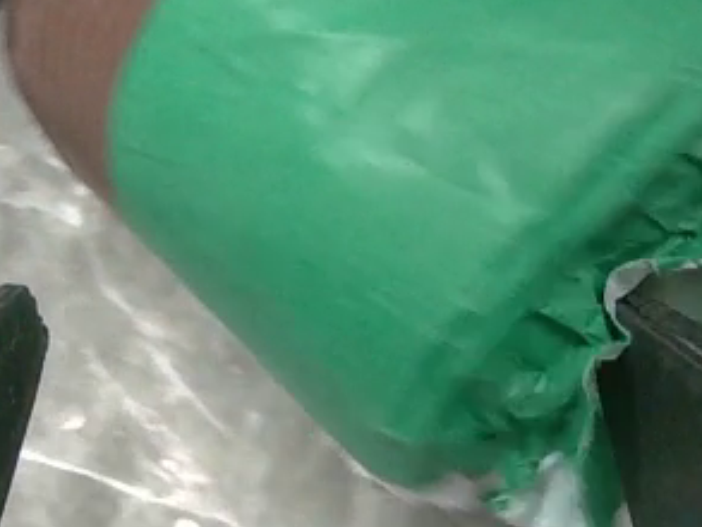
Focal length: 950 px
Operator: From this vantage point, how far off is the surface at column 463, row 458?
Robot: Around 140 mm.
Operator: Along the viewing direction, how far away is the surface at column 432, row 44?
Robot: Around 135 mm.
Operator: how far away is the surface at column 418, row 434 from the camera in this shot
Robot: Around 137 mm.
